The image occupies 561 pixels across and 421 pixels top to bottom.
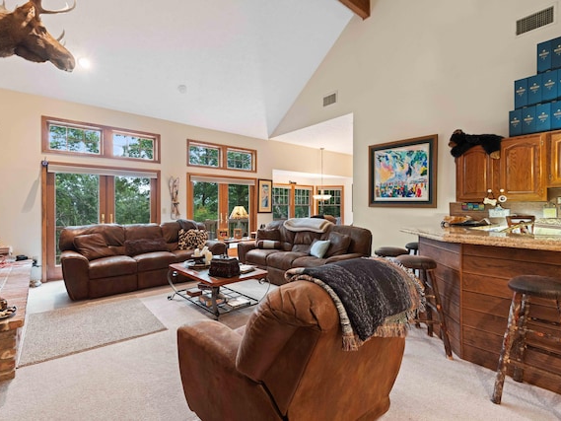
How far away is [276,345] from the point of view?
1108 millimetres

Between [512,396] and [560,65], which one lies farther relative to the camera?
[560,65]

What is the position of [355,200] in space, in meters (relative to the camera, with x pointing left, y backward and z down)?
(-1.39, -5.48, -0.18)

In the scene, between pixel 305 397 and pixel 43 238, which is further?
pixel 43 238

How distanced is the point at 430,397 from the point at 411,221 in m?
3.08

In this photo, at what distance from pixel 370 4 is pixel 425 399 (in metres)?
5.74

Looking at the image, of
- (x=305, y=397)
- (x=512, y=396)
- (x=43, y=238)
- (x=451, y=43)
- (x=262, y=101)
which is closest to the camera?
(x=305, y=397)

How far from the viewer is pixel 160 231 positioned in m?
5.26

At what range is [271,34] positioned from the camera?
5004 mm

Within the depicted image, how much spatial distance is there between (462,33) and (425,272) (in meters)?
3.44

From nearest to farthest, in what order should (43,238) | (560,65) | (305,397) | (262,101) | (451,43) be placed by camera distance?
(305,397)
(560,65)
(451,43)
(43,238)
(262,101)

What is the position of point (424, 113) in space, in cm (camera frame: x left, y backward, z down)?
(-217, -445, -146)

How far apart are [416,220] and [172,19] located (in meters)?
4.72

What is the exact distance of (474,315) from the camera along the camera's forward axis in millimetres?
2368

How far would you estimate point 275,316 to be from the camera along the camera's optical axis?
1053 millimetres

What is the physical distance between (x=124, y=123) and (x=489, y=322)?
625 centimetres

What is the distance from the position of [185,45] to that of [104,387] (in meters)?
4.73

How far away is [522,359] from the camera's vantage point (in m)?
2.12

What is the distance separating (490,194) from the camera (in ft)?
11.6

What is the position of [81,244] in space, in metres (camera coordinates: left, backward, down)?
(2.99, -4.39, 0.50)

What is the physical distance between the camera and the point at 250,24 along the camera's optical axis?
471cm

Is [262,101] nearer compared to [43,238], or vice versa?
[43,238]

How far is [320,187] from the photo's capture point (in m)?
10.3
